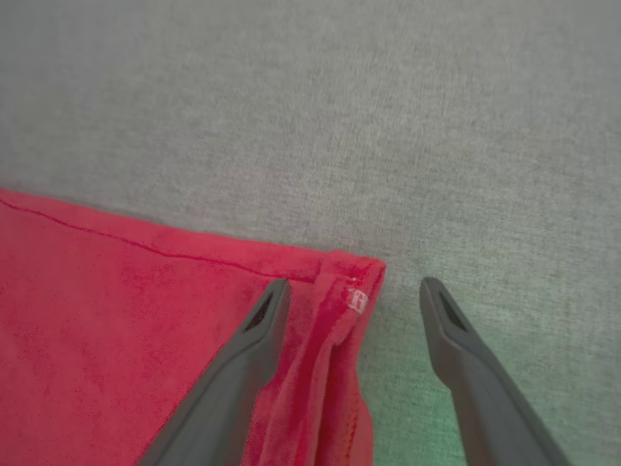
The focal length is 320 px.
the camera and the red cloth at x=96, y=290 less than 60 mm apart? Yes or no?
No.
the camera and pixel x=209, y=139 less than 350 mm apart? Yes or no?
Yes.
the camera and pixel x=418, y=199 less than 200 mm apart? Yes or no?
Yes.
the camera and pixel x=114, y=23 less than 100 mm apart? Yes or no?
No.
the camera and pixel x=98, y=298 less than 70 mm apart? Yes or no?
No.
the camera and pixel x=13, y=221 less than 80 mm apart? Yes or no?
No.
